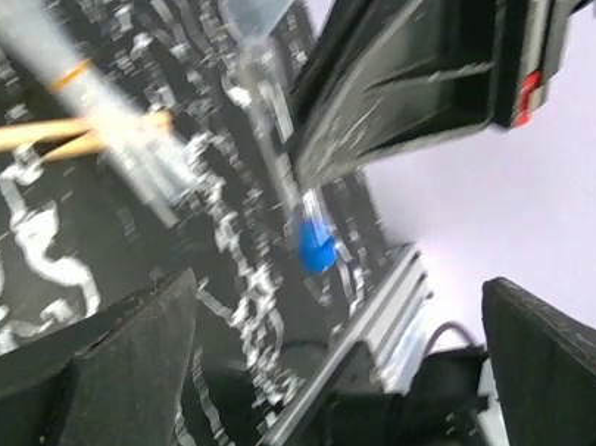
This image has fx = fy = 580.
1. Could you work out how far sideways the hand must move to line up with the funnel?
left: 3 in
2. In the approach direction, what's the distance between the fingertips and the funnel?
15 in
